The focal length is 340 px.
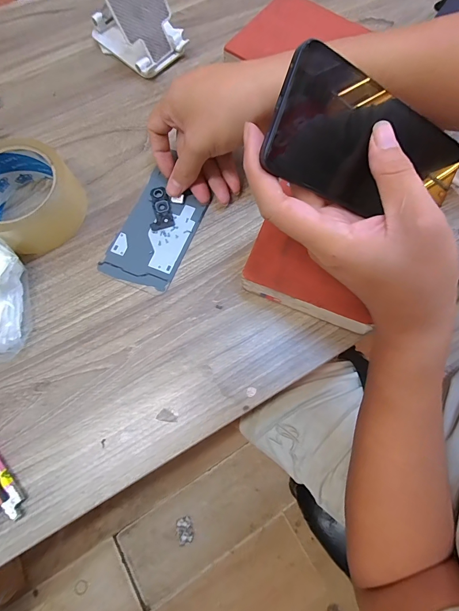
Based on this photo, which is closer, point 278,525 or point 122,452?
point 122,452

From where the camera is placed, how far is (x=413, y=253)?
192 mm

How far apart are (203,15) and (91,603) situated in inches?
48.45

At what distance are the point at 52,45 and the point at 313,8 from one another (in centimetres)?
32.2

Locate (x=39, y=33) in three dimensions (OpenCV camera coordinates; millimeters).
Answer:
(-244, -352, 408)

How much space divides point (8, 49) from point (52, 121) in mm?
138

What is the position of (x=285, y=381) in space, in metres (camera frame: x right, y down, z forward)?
(0.048, 0.063, 0.295)

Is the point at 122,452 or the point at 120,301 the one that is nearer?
the point at 122,452

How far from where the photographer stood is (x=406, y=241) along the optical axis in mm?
190

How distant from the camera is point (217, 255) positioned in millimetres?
323

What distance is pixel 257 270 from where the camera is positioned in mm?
273

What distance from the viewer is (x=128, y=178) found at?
34.9 cm

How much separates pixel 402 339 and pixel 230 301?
14.6 centimetres

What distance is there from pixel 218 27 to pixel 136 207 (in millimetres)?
271

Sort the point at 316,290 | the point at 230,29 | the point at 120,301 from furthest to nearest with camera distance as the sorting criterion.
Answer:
1. the point at 230,29
2. the point at 120,301
3. the point at 316,290

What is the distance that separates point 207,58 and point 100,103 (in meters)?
0.141

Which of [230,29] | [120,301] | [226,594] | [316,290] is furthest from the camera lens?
[226,594]

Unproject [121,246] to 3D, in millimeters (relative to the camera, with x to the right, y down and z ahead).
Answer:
(-106, -60, 329)

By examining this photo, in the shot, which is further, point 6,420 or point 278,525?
point 278,525

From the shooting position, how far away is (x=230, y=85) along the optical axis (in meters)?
0.239

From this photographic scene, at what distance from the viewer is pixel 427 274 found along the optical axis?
19.9 centimetres

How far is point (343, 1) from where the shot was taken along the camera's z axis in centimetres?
39.9

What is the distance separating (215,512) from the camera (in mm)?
941
